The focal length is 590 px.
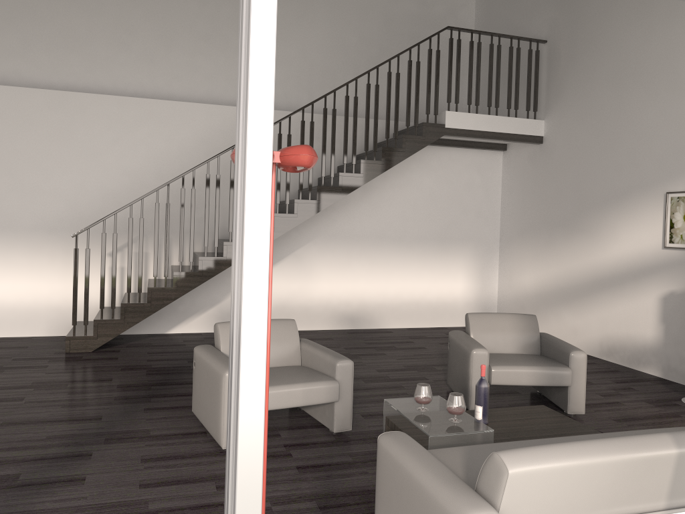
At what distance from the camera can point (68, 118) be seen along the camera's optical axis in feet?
23.8

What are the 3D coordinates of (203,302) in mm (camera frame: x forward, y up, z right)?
(7800, -905, -1826)

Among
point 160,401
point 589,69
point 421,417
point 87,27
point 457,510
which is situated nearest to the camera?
point 457,510

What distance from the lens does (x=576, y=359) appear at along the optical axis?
471 centimetres

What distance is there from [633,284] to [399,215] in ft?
10.7

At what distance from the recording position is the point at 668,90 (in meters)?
6.16

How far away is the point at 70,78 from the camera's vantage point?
26.8 ft

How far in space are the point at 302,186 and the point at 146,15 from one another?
3.66 metres

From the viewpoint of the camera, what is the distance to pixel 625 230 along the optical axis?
21.9 feet

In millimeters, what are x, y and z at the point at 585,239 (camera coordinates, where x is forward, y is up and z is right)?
(7293, -64, 2992)

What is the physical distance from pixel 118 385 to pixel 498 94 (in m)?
5.84

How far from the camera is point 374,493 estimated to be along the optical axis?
10.7ft

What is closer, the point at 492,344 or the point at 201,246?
the point at 492,344

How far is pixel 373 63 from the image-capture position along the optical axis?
31.1 ft

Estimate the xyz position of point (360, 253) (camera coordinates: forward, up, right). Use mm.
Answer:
(8444, -284, 262)

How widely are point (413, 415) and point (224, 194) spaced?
5.01m

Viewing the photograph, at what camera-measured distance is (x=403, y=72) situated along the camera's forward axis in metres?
9.65

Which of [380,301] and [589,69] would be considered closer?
[589,69]

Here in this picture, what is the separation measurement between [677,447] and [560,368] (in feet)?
8.26

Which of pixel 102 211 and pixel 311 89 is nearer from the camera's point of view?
pixel 102 211

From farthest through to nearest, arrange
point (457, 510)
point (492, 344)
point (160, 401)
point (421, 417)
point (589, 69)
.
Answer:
point (589, 69) > point (492, 344) > point (160, 401) > point (421, 417) > point (457, 510)

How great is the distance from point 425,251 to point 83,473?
608 centimetres

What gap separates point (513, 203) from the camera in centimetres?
879
